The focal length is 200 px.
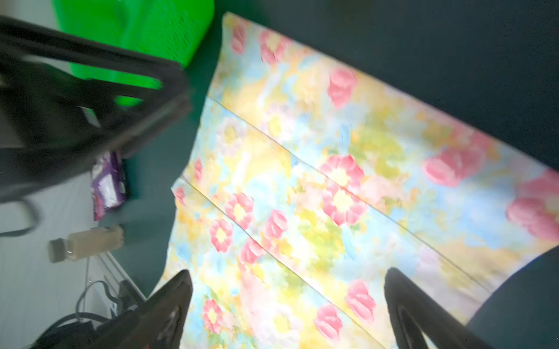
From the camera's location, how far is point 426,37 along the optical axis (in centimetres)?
16.5

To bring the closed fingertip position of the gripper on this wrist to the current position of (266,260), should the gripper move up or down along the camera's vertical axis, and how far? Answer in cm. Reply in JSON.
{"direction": "down", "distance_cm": 5.2}

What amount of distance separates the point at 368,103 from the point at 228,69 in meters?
0.19

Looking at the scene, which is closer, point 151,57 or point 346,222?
point 151,57

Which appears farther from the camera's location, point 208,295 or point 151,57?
point 208,295

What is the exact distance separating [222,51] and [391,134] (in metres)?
0.25

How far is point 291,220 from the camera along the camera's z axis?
224 mm

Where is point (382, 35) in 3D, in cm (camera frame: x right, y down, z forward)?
(9.4, -11.8, 18.1)

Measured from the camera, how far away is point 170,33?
0.847 ft

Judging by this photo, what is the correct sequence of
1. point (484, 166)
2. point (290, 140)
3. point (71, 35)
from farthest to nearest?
point (290, 140) → point (484, 166) → point (71, 35)

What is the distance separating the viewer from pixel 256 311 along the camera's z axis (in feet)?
0.83

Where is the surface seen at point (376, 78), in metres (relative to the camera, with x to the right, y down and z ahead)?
(0.089, -0.082, 0.182)

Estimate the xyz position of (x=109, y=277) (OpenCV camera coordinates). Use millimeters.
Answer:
(-422, 242, 482)

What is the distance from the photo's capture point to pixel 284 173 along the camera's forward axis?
22.7 cm

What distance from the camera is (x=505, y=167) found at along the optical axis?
141 mm

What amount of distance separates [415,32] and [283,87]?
0.423ft

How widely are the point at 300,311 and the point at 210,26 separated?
37.6cm

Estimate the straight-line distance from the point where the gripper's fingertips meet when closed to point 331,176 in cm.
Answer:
12.6

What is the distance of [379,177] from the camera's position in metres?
0.18

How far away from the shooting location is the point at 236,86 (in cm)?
26.3

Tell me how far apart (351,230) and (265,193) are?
0.10 meters

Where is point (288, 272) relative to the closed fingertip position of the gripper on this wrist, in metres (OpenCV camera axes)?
(0.008, 0.059, 0.133)

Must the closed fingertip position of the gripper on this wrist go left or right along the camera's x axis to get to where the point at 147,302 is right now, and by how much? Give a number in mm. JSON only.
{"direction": "left", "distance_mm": 52}

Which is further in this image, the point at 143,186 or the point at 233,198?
the point at 143,186

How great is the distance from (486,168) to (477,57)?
79 mm

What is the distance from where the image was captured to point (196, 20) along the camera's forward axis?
267mm

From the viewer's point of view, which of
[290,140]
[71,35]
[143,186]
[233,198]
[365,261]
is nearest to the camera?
[71,35]
